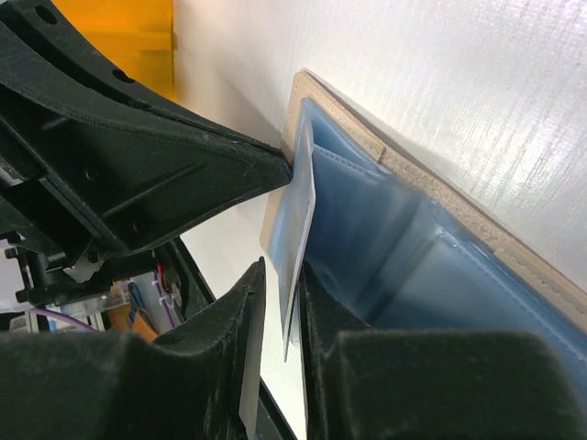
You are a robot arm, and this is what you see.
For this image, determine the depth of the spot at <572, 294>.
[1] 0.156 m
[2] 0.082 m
2
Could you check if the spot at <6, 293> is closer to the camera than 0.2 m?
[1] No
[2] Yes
1
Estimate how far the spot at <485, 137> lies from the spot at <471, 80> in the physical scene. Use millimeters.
15 mm
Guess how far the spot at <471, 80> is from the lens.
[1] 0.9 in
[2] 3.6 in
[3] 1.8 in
2
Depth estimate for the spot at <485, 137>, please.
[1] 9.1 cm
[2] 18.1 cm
1
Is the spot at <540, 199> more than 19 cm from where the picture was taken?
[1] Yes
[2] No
2
